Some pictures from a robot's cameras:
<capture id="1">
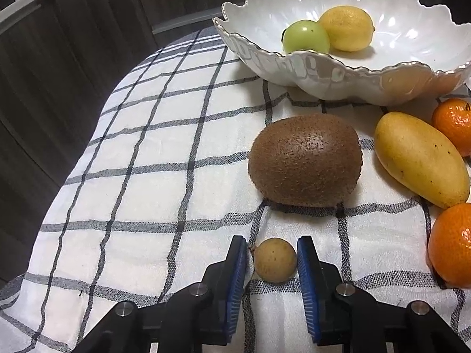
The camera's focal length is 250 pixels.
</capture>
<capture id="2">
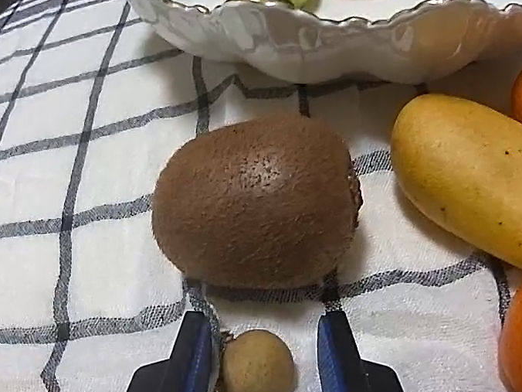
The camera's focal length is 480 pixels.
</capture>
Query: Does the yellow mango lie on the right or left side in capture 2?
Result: right
